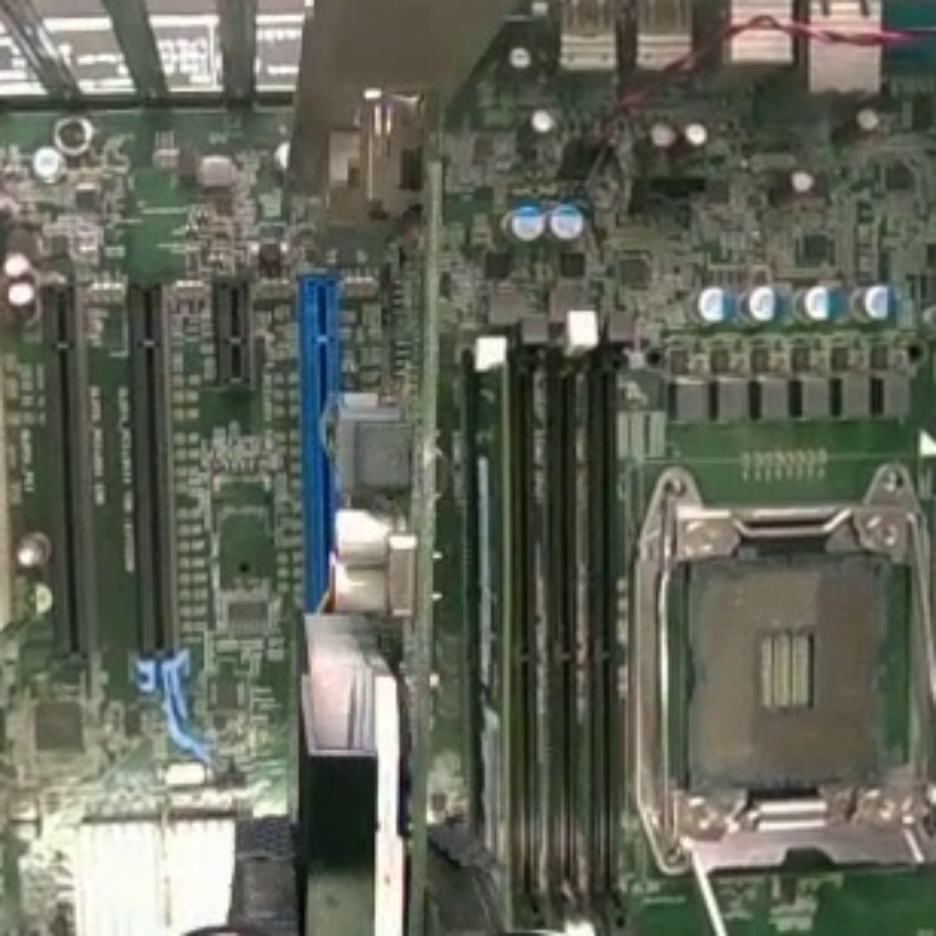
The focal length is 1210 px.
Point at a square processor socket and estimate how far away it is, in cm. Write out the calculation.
Position in the image: (785, 629)
Endpoints: (794, 556), (794, 791)
Apparent size = 791 - 556 = 235 px
True size ≈ 6.0 cm
Depth = focal length · true size / apparent size = 1210 · 6.0 / 235 = 30.9 cm
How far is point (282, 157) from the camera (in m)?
0.289
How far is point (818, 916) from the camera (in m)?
0.308
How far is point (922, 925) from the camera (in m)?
0.309
